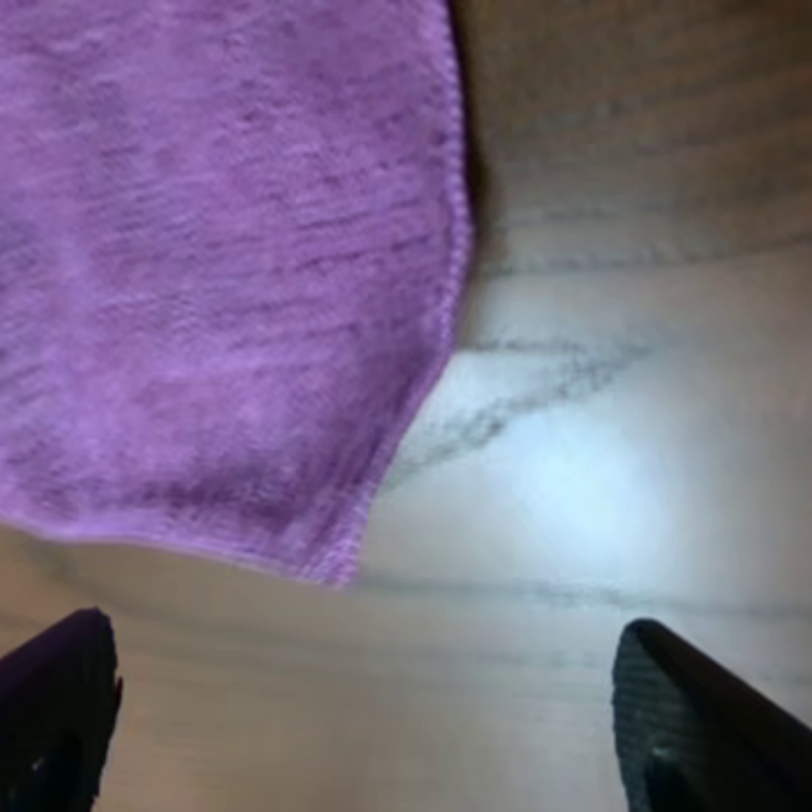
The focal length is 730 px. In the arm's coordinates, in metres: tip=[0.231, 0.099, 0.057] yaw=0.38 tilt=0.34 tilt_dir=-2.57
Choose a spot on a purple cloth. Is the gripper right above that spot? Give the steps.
Purple cloth: at (59, 228)
Spot straight below the gripper: (474, 416)
Gap right in the image ≈ -0.097 m
Gap up in the image ≈ 0.031 m
Image right, in the arm's axes = (cos(yaw), sin(yaw)) = (cos(0.38), sin(0.38)) = (0.929, 0.371)
Image up, in the arm's axes = (-sin(yaw), cos(yaw)) = (-0.371, 0.929)
Move = gap right × image right + gap up × image up = -0.097 × (0.929, 0.371) + 0.031 × (-0.371, 0.929) = (-0.102, -0.007) m
Goal = tip + move = (0.231, 0.099) + (-0.102, -0.007) = (0.129, 0.092) m
Length of the move = √((-0.102)² + (-0.007)²) = 0.102 m
Lined up (within 0.02 m)? 0.102 ≥ 0.02, so no
